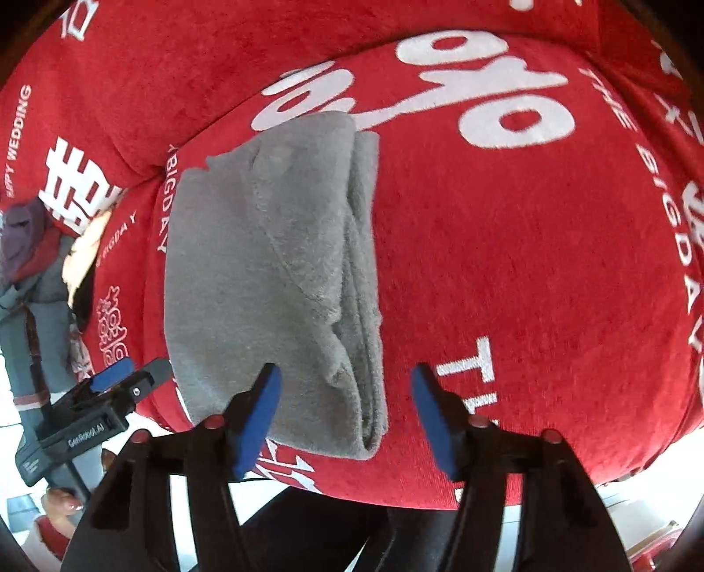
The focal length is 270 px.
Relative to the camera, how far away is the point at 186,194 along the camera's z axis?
0.24 metres

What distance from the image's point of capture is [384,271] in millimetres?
188

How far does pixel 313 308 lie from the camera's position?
158mm

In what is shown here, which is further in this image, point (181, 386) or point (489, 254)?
point (181, 386)

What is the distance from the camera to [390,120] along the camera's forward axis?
19.6 centimetres

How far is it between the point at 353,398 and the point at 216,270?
0.459 feet

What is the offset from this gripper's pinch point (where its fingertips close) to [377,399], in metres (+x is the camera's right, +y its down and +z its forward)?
(0.017, 0.027, 0.035)

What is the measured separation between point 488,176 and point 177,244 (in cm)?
27.6

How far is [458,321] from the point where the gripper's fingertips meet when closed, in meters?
0.08

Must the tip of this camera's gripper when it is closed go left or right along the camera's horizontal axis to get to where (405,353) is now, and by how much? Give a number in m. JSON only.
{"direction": "right", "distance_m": 0.038}

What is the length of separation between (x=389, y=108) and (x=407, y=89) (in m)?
0.03

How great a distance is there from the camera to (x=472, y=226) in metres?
0.17

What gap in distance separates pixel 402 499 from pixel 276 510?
0.861ft

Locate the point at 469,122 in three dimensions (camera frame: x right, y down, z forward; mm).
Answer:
(97, -141, 168)

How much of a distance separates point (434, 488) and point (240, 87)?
1.594 feet

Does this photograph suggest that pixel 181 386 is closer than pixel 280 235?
No

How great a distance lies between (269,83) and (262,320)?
1.016 ft

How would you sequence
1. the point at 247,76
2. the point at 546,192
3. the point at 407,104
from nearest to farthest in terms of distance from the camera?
the point at 546,192, the point at 407,104, the point at 247,76

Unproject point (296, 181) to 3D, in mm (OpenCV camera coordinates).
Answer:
(-35, -77, 165)

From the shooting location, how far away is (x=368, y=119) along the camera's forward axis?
0.20m

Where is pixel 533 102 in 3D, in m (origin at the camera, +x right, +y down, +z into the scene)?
(0.159, -0.170, 0.146)

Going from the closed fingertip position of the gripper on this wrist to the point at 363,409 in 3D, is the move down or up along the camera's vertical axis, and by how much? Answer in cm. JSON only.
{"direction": "down", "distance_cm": 3.4}

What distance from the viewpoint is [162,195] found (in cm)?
37.3

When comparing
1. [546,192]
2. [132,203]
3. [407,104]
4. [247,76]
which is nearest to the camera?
[546,192]

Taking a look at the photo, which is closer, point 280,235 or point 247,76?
point 280,235

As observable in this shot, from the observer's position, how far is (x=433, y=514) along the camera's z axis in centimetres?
26.4

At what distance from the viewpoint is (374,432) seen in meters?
0.16
